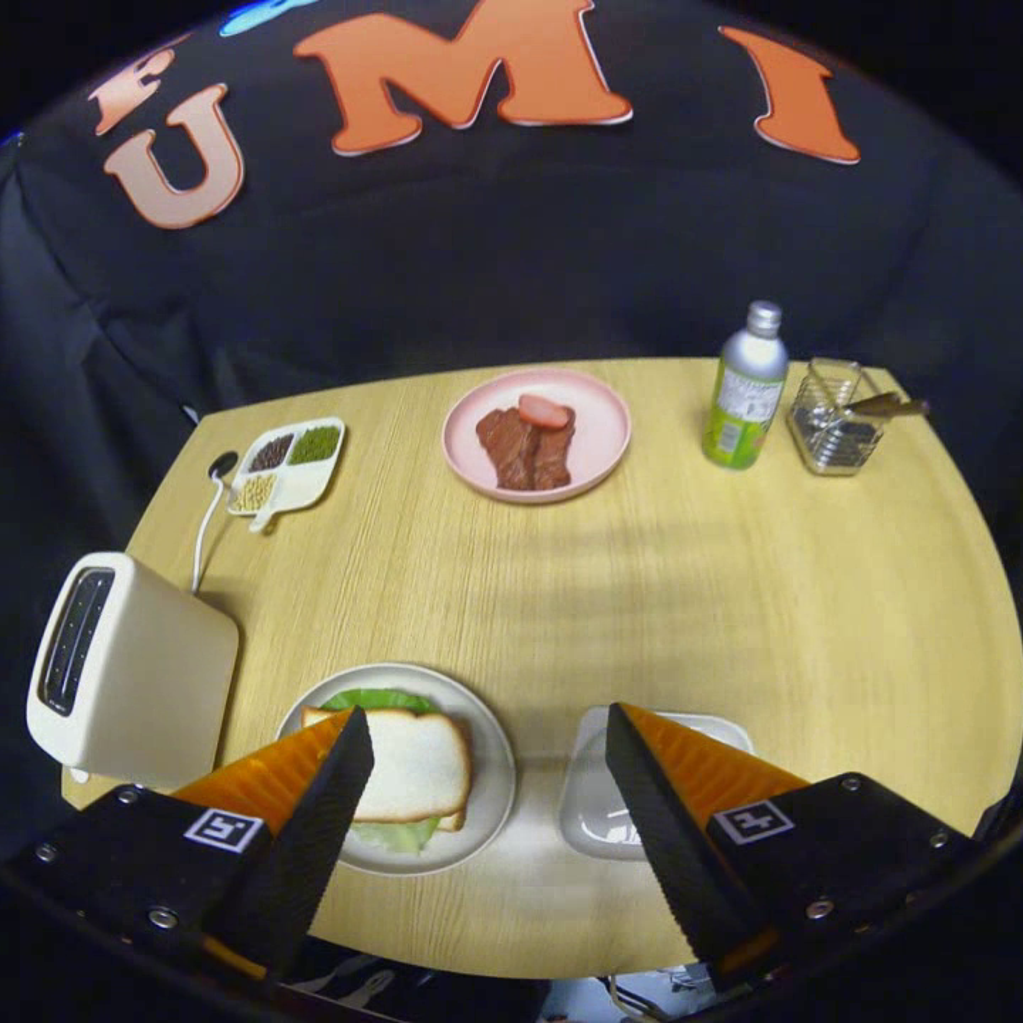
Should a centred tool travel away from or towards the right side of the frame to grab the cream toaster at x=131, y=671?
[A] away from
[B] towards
[A]
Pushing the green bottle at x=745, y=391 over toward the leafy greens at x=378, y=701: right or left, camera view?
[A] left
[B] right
[A]
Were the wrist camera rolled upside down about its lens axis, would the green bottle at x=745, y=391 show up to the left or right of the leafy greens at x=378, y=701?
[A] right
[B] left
[B]
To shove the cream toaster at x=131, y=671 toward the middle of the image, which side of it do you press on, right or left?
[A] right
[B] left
[B]
